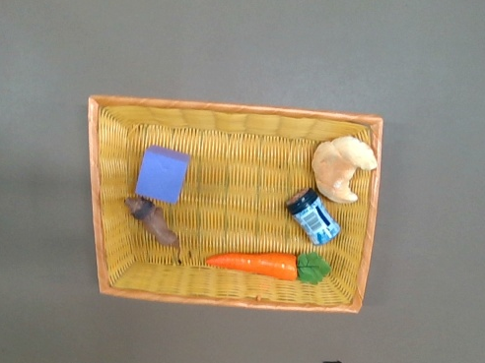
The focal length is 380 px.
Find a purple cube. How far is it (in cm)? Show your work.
Pixel: (163, 168)
Edge pixels: (141, 168), (184, 180)
Size in pixels = √((184 − 141)² + (180 − 168)²) = 45 px
Physical size ≈ 6.0 cm
Distance = focal length × physical size ÷ size in pixels = 380 × 6.0 ÷ 45 = 50.7 cm
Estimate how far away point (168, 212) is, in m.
0.591
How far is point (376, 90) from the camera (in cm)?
55.2
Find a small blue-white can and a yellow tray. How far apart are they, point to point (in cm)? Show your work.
Small blue-white can: pixel (306, 206), depth ≈ 54.9 cm
Yellow tray: pixel (250, 153), depth ≈ 57.3 cm
Offset across the image ≈ 11.2 cm
Depth offset = 57.3 − 54.9 = 2.4 cm
Distance = √(offset across the image² + depth offset²) = √(11.2² + 2.4²) = 11.5 cm
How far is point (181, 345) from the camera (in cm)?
64.6
